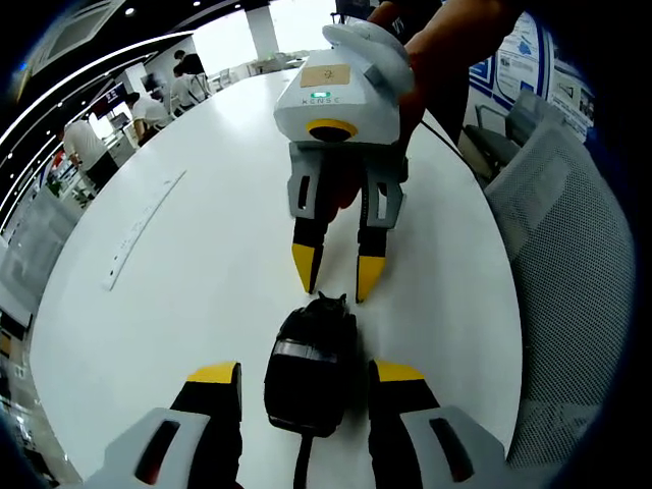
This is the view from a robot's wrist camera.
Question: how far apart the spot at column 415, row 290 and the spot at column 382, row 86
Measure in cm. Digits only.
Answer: 17.4

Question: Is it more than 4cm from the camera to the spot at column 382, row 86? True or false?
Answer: True.

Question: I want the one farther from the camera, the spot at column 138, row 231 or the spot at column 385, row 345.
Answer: spot at column 138, row 231

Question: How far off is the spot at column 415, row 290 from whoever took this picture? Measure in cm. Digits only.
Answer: 19.1

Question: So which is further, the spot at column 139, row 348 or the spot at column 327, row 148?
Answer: spot at column 139, row 348

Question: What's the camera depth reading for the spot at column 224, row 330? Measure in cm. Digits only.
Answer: 19.4

